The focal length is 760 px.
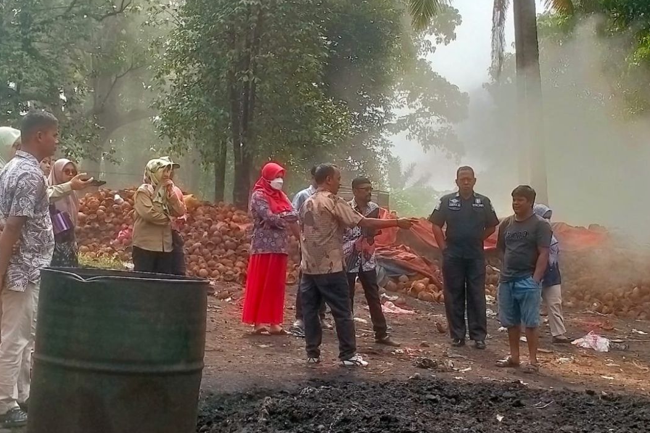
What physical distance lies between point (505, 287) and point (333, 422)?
8.78 ft

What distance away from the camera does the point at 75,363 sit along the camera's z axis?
2.95 meters

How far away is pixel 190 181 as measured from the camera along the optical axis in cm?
3078

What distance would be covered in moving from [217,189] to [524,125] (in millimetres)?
6620

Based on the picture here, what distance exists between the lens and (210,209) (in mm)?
13564

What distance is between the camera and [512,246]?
663 cm

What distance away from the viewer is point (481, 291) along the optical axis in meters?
7.81

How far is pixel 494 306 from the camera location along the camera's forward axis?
11.1 metres

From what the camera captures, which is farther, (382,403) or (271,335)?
(271,335)

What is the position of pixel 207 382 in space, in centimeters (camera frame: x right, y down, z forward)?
(-90, 127, 582)

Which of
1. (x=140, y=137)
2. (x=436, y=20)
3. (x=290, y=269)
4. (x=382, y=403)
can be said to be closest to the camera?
(x=382, y=403)

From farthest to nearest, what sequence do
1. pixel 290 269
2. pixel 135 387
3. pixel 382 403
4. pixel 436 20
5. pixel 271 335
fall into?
1. pixel 436 20
2. pixel 290 269
3. pixel 271 335
4. pixel 382 403
5. pixel 135 387

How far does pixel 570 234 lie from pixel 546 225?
319 inches

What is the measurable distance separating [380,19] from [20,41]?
915cm

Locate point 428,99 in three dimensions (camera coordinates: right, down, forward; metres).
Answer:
(4.12, -4.66, 30.23)

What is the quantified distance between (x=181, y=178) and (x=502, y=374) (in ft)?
92.5

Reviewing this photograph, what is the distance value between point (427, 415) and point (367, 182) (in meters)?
3.29

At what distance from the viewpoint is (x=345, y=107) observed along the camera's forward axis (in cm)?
1838

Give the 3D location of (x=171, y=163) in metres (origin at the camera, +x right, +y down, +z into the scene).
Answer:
(-1.40, -0.48, 6.86)

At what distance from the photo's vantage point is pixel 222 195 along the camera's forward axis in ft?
54.8

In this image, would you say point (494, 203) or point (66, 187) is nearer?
point (66, 187)

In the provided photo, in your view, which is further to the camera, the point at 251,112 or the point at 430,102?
the point at 430,102

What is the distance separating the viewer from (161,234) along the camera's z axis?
22.2ft
